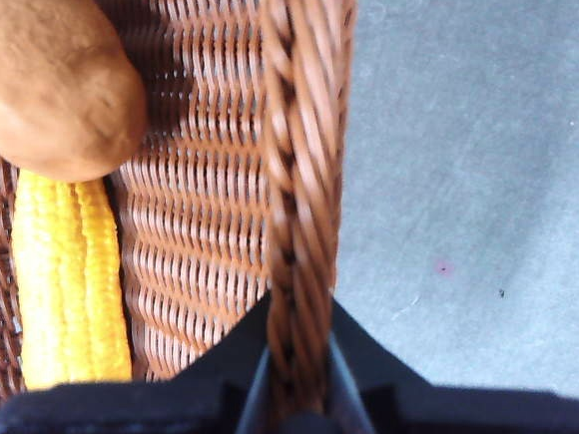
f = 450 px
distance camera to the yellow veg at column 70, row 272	7.5 in
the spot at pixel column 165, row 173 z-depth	7.4 in
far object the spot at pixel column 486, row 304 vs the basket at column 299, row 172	the spot at pixel column 486, row 304
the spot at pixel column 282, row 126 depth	3.5 in
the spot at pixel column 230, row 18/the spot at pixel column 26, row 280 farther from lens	the spot at pixel column 26, row 280
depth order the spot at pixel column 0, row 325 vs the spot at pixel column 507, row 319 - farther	the spot at pixel column 507, row 319
